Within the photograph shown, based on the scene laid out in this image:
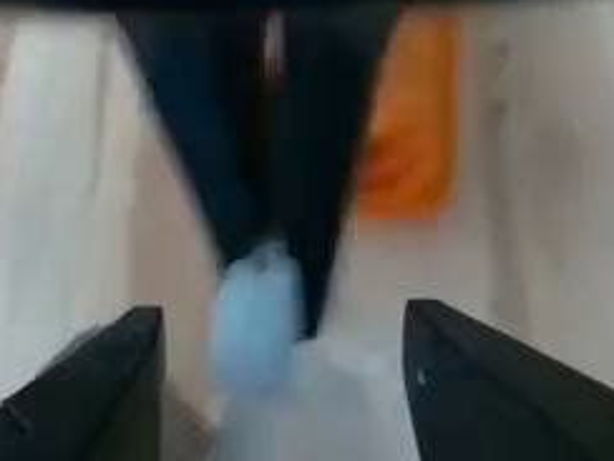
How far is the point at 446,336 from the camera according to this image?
0.093 metres

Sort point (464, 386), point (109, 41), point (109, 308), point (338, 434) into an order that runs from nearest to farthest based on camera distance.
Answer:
point (464, 386)
point (338, 434)
point (109, 308)
point (109, 41)

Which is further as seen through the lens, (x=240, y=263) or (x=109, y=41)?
(x=109, y=41)

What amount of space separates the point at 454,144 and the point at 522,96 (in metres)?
0.027

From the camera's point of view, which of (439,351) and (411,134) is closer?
(439,351)

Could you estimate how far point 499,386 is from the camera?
0.265 feet

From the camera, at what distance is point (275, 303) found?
0.098 meters

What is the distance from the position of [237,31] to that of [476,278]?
0.516 feet

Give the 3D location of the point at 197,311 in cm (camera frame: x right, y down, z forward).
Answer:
(-3.4, 2.4, 24.6)

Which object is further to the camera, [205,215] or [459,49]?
[459,49]

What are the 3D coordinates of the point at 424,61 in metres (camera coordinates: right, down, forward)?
(0.034, -0.051, 0.248)

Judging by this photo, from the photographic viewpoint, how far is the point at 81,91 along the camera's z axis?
0.290 metres

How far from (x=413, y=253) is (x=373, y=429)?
52mm

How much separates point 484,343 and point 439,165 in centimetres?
15.4

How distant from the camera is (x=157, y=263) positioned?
0.836 ft

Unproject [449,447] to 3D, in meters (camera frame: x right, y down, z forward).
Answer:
(0.015, 0.024, 0.093)

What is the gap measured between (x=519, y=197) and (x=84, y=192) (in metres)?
0.139

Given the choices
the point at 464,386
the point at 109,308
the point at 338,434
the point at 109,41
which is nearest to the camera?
the point at 464,386

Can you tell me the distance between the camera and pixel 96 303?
0.827 ft

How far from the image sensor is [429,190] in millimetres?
245

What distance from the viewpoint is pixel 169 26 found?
9.1 cm

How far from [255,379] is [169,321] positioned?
0.506ft

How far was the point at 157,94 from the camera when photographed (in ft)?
0.312
